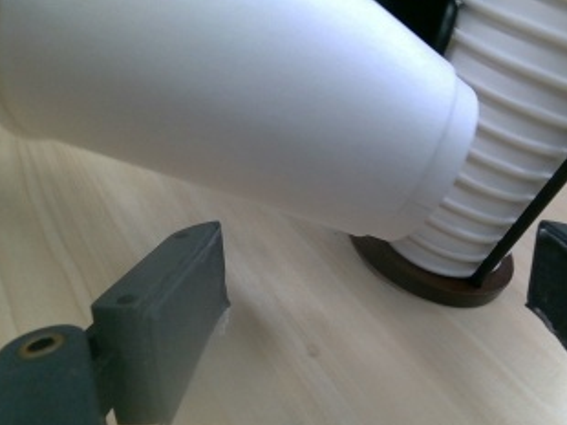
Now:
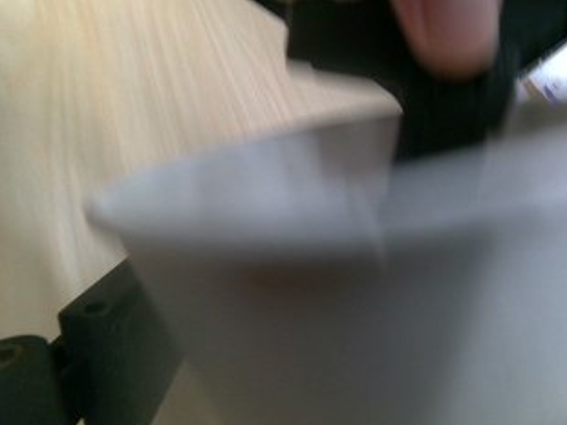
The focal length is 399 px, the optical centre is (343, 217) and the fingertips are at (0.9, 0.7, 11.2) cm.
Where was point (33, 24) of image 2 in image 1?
out of view
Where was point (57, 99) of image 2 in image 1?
[29, 164]
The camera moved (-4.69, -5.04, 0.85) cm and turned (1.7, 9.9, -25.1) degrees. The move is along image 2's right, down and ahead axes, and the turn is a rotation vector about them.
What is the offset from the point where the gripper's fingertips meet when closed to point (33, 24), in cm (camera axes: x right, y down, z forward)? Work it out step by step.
Match in image 1: out of view, so can't triangulate
Depth by eye: about 18.5 cm
Right of the camera = (x - centre x) * depth / focal length = (33 - 343) * 18.5 / 399 = -14.4 cm
Down from the camera = (y - centre y) * depth / focal length = (24 - 217) * 18.5 / 399 = -8.9 cm
Offset = (right, down, depth) - fingertips = (-14.4, -8.9, 18.5) - (0.9, 0.7, 11.2) = (-15.3, -9.6, 7.3) cm
Would closing now pinch that exact spot? no
